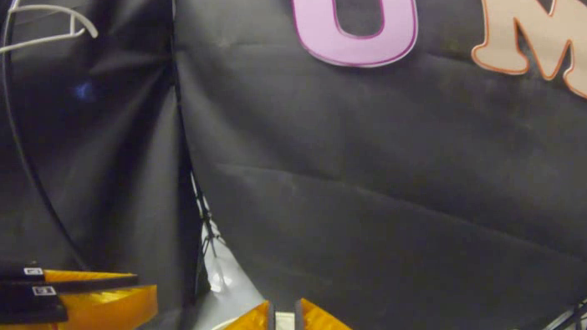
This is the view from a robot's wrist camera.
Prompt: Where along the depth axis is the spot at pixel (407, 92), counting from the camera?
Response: 46.8 centimeters from the camera.

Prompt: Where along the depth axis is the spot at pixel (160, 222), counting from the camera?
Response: 73.1 centimeters from the camera.

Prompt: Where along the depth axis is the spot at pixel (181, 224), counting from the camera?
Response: 81.5 centimeters from the camera.

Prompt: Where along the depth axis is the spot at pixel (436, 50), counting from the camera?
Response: 40.5 centimeters from the camera.

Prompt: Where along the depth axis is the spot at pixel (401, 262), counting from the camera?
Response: 61.4 centimeters from the camera.

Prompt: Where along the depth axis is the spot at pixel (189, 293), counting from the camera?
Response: 89.3 centimeters from the camera.

